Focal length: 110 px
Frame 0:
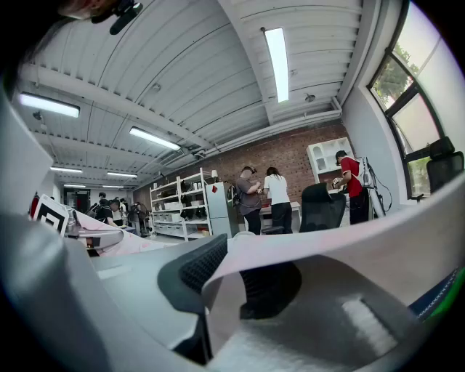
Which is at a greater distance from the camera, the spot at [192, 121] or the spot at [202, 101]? The spot at [192, 121] is further away.
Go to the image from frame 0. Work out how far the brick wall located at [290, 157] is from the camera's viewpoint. Depth: 8.0 feet.
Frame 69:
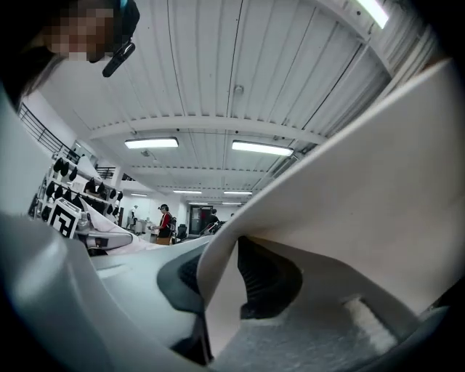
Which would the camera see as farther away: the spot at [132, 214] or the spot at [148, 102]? The spot at [132, 214] sits farther back.
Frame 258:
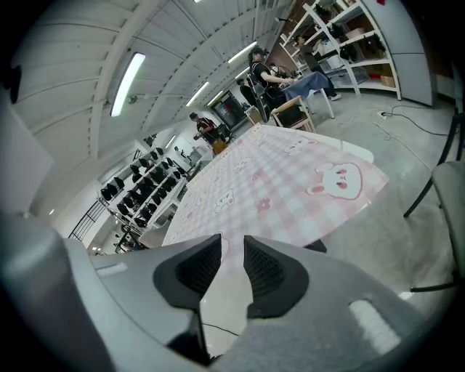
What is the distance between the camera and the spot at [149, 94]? Close to 5.5 feet.
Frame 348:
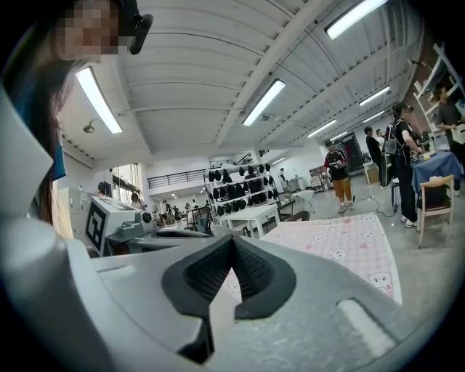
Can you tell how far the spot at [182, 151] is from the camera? 9.6 feet or so.
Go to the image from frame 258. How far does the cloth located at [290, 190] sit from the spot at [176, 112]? They're about 17.7 feet apart.
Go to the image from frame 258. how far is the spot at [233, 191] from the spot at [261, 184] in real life approx 0.3 feet
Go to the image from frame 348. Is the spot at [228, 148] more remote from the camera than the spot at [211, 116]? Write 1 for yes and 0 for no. 1
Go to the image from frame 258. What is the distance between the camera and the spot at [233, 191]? Somewhere near 1.1 feet.
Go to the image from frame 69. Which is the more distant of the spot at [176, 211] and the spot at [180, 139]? That would be the spot at [176, 211].
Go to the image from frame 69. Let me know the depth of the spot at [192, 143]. The depth is 7.3 feet.
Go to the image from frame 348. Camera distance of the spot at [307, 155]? 14.3 feet.
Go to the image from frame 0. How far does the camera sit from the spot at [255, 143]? The depth is 9.2 feet.
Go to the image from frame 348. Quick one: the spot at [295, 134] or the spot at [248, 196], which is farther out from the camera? The more distant is the spot at [295, 134].
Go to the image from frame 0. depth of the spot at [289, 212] 5.1 feet, roughly.
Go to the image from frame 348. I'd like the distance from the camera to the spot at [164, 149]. Estimated at 8.8 feet.
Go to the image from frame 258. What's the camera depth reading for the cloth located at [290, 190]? Around 0.6 feet.
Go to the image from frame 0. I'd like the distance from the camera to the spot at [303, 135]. Roughly 7.6 feet from the viewpoint.
